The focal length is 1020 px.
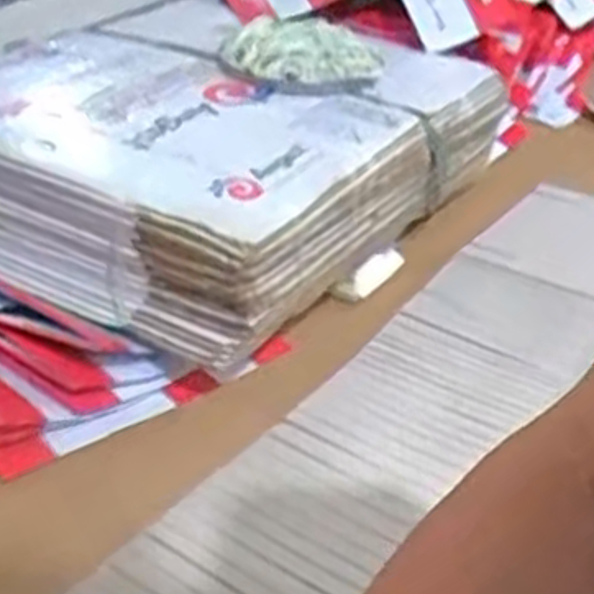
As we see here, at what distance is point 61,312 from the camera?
87.5 centimetres

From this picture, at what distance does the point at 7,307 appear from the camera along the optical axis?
86.2 cm

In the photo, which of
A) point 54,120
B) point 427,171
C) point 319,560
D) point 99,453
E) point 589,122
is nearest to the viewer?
point 319,560

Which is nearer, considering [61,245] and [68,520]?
[68,520]

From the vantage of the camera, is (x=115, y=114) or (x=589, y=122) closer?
(x=115, y=114)

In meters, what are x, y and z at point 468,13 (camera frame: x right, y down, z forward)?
(0.196, -0.325, 1.172)

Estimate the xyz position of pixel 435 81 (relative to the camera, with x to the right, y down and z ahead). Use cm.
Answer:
(14.3, -22.3, 105.8)

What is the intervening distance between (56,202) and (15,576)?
317mm

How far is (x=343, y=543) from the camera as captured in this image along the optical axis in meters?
0.739

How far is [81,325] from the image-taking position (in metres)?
0.869

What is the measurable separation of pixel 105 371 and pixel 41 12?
101.4 centimetres

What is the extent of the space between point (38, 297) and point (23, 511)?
0.208m

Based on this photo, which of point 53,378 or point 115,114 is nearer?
point 53,378

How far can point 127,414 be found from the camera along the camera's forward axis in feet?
2.742

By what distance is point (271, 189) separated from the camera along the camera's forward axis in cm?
84.4

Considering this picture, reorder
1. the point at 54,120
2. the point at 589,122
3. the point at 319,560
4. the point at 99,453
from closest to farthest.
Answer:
the point at 319,560, the point at 99,453, the point at 54,120, the point at 589,122

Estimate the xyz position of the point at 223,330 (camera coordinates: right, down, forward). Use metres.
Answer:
(-0.059, 0.027, 0.825)

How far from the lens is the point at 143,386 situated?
2.811 feet

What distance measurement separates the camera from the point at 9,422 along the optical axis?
0.786m

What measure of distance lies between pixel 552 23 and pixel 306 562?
0.870 m

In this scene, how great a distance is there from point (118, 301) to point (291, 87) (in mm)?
277

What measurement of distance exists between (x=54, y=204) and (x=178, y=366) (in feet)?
0.578

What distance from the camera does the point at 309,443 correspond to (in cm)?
81.9
